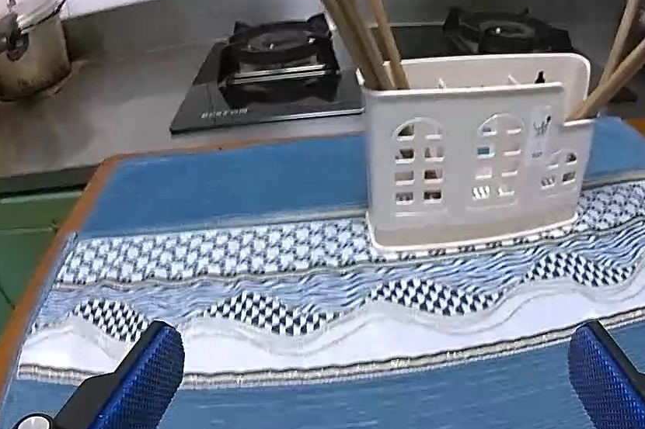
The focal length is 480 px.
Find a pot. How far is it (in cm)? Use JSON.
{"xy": [28, 55], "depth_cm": 76.7}
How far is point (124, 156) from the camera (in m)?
0.565
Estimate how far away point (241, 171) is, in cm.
51.4
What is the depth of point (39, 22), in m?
0.767
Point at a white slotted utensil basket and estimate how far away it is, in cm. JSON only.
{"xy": [472, 153], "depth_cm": 35.0}
